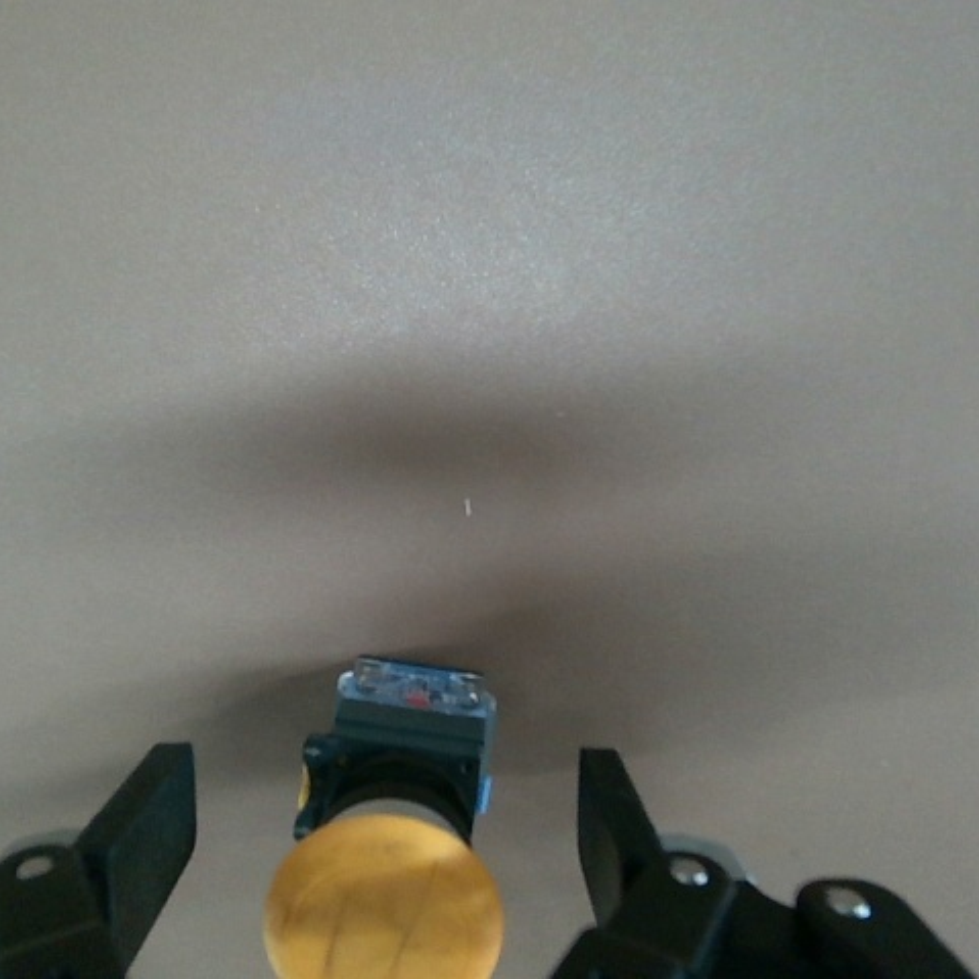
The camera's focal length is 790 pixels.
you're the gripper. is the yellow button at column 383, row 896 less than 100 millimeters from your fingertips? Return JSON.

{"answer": true}

